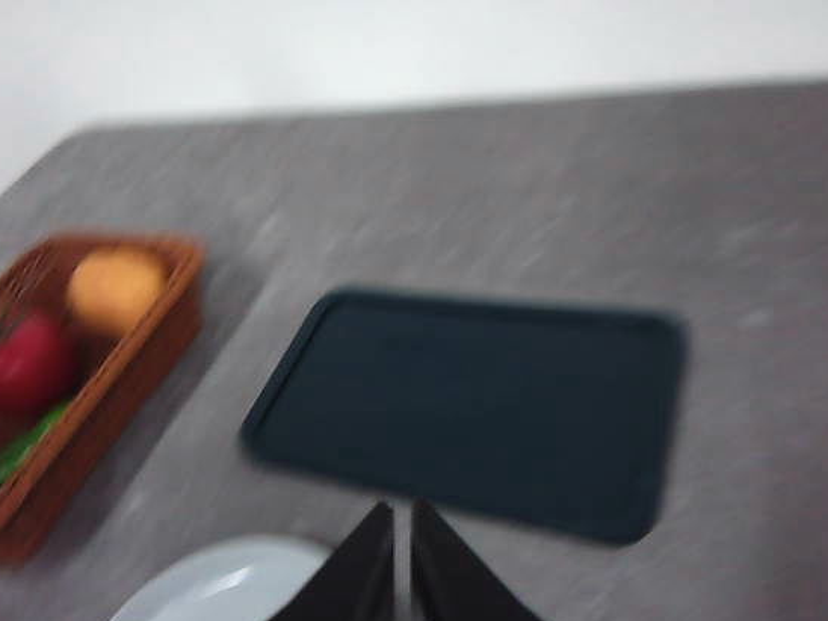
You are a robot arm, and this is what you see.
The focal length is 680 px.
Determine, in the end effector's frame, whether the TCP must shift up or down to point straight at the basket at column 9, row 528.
down

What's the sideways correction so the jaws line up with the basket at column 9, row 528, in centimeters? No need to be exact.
24 centimeters to the left

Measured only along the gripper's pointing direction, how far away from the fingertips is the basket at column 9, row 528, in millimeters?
249 millimeters

